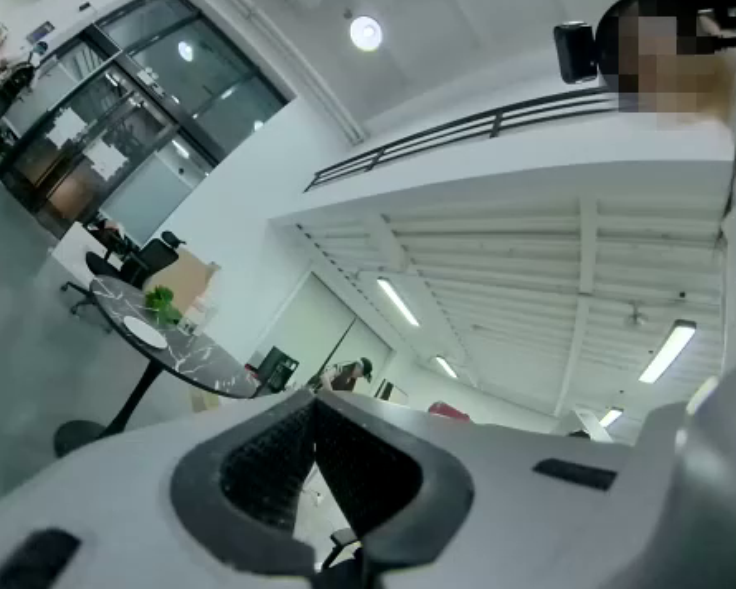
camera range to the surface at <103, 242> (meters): 1.911
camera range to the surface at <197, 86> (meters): 2.688
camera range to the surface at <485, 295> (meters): 3.029
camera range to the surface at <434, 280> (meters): 3.376
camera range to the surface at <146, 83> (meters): 2.073
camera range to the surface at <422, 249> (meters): 2.949
